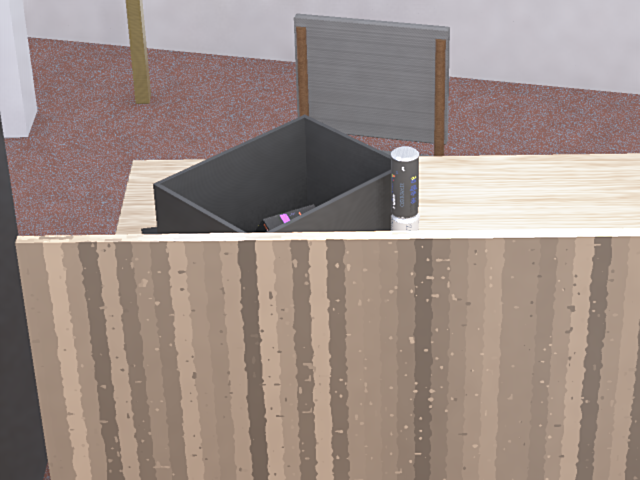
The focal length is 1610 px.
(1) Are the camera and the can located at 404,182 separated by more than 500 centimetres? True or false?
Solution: False
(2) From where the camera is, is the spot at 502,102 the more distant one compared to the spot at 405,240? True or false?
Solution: True
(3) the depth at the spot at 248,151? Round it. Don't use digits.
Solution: Three hundred twenty-five centimetres
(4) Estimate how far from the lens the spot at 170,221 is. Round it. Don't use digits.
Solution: Three hundred twelve centimetres
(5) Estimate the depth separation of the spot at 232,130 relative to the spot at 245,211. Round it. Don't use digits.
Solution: Two hundred twenty-five centimetres
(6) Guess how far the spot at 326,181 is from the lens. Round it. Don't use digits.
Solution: Three hundred thirty-six centimetres
